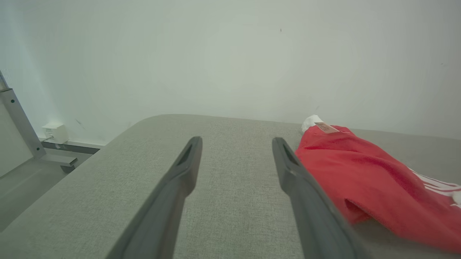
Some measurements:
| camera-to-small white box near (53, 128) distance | 79 cm. |
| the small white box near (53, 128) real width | 10 cm. |
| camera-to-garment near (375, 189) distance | 19 cm. |
